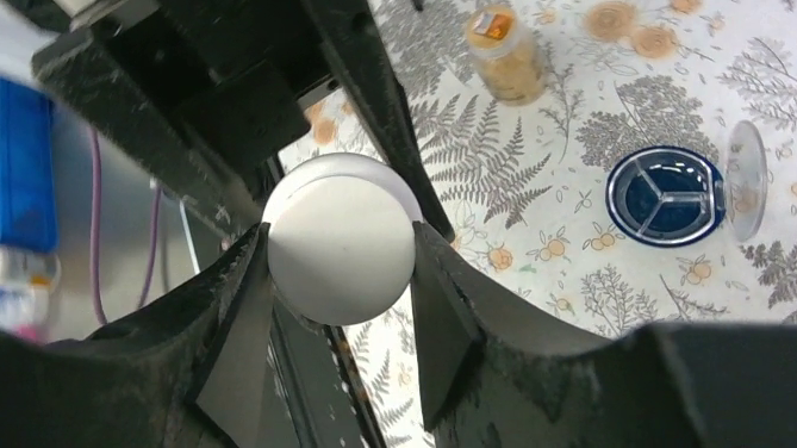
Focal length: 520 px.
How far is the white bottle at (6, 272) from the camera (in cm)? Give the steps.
True span: about 5.3 cm
Opposite edges: (4, 289), (11, 247)
Span in the image = sqrt((11 - 4)^2 + (289 - 247)^2) = 43 px
Distance = focal length * true span / span in the image = 520 * 5.3 / 43 = 64.1 cm
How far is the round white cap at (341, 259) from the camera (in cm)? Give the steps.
True span: about 3.8 cm
Opposite edges: (339, 176), (343, 324)
Span in the image = sqrt((343 - 339)^2 + (324 - 176)^2) = 148 px
Distance = focal length * true span / span in the image = 520 * 3.8 / 148 = 13.4 cm
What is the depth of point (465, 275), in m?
0.100
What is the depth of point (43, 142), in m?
0.807
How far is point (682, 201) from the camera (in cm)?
35.9
